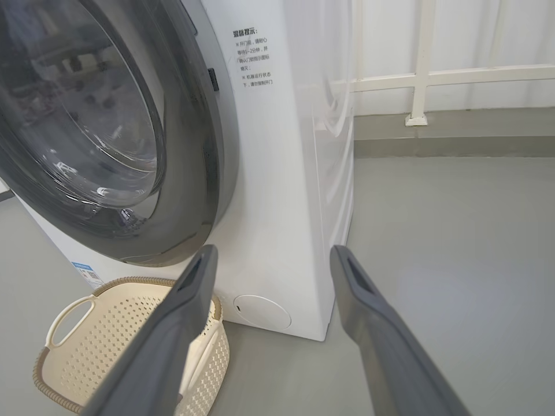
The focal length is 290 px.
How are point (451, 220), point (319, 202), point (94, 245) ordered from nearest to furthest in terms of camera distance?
1. point (319, 202)
2. point (94, 245)
3. point (451, 220)

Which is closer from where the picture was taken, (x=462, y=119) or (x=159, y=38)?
(x=159, y=38)

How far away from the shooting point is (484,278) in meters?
0.539

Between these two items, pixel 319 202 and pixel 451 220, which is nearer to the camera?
pixel 319 202

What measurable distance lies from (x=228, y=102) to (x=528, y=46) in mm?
1051

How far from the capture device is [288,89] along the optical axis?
0.794 feet

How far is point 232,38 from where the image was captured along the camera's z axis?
230mm

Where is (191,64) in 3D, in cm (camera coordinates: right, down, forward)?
(-6.6, -11.0, 21.3)

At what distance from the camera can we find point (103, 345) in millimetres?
503

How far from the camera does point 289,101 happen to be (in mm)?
248

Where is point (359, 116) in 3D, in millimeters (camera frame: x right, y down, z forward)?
(319, -355, 1111)

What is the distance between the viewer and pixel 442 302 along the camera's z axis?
0.513 metres

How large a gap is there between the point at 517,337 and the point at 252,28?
566 millimetres

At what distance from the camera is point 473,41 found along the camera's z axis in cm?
85.8

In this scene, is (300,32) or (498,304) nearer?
(300,32)

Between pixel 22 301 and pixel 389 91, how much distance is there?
130.5cm

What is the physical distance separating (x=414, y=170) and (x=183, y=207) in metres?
0.800

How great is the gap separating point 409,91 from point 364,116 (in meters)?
0.174

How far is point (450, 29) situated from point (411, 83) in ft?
0.603

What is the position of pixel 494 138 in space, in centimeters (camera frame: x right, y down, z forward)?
(64.9, -20.6, 85.4)

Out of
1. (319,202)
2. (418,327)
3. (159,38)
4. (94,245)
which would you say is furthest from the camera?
(418,327)

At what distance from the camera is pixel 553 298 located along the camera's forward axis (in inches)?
18.89

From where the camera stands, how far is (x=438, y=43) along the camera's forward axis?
88.1 cm
